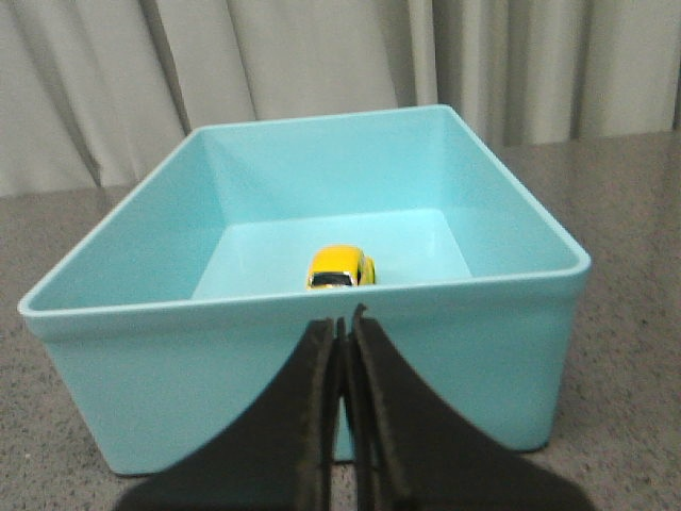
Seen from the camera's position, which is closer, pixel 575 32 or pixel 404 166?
pixel 404 166

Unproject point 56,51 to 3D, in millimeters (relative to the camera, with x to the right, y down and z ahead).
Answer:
(-338, -214, 626)

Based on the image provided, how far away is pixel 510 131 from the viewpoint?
2.402 feet

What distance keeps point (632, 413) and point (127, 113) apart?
1.991ft

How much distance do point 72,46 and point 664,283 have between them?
656mm

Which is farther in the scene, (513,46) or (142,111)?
(513,46)

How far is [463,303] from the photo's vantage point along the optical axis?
0.690ft

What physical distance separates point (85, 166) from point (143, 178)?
2.91 inches

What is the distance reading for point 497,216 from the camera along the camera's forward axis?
33.1cm

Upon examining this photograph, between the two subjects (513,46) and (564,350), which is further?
(513,46)

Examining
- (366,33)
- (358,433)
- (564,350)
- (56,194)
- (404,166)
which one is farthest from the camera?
(56,194)

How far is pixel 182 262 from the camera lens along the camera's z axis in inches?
15.79

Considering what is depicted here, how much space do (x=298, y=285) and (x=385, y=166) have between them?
6.29 inches

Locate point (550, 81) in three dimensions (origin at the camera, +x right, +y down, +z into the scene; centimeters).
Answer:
(26.8, -19.3, 67.4)

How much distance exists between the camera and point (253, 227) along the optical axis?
1.716 ft

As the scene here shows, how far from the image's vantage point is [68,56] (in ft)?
2.066

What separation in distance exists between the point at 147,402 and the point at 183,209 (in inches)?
8.20

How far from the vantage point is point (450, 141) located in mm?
462

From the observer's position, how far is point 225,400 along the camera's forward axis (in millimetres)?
237

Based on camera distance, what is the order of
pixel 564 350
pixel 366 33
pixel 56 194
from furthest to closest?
pixel 56 194 > pixel 366 33 > pixel 564 350

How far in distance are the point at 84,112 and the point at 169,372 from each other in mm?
539

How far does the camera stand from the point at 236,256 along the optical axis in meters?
0.470

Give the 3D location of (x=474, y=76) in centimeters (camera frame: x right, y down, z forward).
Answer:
(17.0, -20.0, 67.4)
